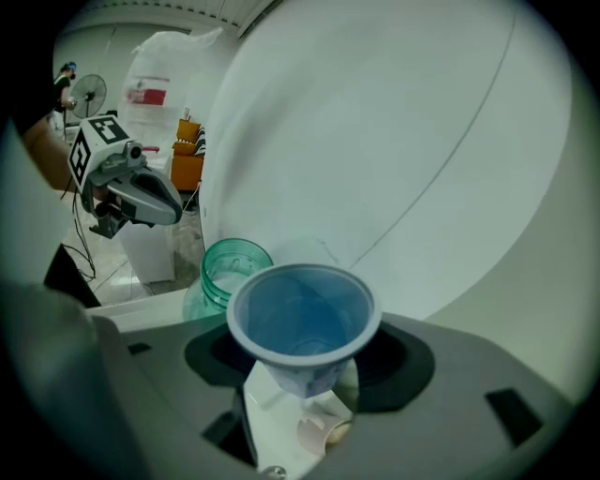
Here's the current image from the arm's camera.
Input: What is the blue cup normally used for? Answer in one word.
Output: Drinking
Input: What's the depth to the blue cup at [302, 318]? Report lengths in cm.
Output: About 11.2 cm.
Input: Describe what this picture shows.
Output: A wide-angle view from a gripper shows a blue cup held between its jaws, with a green container behind it and another gripper with black-and-white markers off to the left.
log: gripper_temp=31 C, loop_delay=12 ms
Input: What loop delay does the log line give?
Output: The log line gives a loop delay of 12 ms.
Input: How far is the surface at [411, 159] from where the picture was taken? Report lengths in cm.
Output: About 11.0 cm.
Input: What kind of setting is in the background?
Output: It looks like an indoor workspace with pale walls.
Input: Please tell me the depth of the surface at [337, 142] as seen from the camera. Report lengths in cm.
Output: About 16.8 cm.
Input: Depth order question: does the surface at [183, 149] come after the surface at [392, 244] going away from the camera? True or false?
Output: True.
